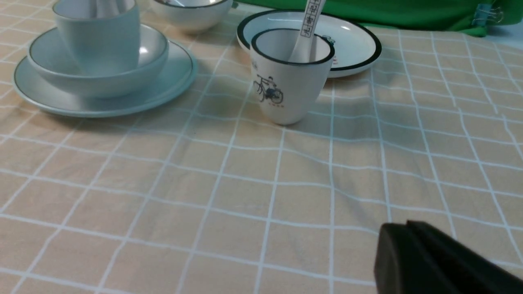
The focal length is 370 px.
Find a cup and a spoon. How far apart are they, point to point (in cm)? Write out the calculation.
Cup: pixel (289, 82), depth: about 32.9 cm
Spoon: pixel (300, 56), depth: about 37.0 cm
Difference in the image plane: about 3.6 cm
Depth difference = 37.0 - 32.9 = 4.1 cm
Straight-line distance = sqrt(difference in the image plane^2 + depth difference^2) = sqrt(3.6^2 + 4.1^2) = 5.5 cm
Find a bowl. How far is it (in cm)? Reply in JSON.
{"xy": [51, 60], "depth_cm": 35.8}
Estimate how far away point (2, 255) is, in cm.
24.3
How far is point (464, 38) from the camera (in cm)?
59.5
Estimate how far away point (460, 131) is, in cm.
40.1
